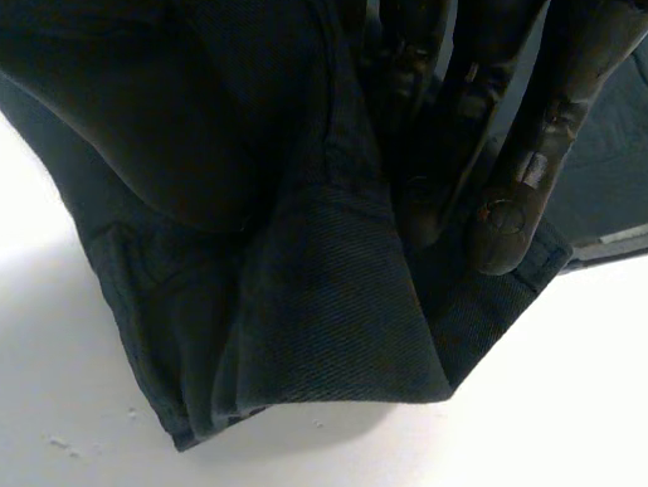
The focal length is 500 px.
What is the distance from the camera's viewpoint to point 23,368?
122mm

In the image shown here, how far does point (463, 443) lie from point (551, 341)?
0.07 m

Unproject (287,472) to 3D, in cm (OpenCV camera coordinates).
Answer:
(-1.0, 6.4, 13.8)

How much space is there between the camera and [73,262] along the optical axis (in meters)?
0.14

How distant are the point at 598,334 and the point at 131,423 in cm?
20.0

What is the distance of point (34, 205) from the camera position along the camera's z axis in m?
0.14

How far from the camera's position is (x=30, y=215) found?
13.8 centimetres

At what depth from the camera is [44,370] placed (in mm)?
124

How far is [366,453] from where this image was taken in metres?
0.15

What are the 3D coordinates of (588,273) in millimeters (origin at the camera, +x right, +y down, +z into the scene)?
(129, 15, 236)

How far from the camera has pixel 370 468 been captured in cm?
14.8

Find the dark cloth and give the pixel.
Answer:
(310, 326)

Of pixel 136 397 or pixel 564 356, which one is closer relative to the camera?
pixel 136 397

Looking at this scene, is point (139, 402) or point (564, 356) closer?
point (139, 402)

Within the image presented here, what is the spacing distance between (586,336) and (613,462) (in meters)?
0.05

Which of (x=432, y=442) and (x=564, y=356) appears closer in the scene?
(x=432, y=442)

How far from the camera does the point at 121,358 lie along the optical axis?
0.434 ft

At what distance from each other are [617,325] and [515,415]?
8.9 cm
